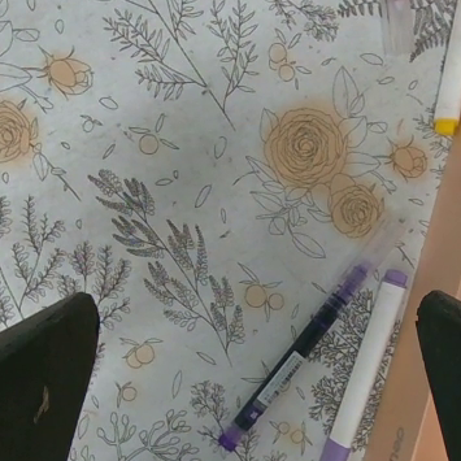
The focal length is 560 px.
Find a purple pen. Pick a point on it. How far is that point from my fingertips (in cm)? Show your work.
Where the fingertips would meet: at (256, 304), depth ≈ 14.9 cm
Purple pen: at (275, 383), depth ≈ 27.5 cm
Forward = object depth - fingertip depth = 27.5 - 14.9 = 12.6 cm
Right of the fingertips ≈ 0.9 cm
Down from the fingertips ≈ 5.4 cm
Straight-line distance = √(forward² + right² + down²) = √(12.6² + 0.9² + 5.4²) = 13.7 cm
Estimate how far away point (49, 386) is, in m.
0.115
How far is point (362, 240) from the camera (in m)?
0.288
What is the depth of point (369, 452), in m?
0.292
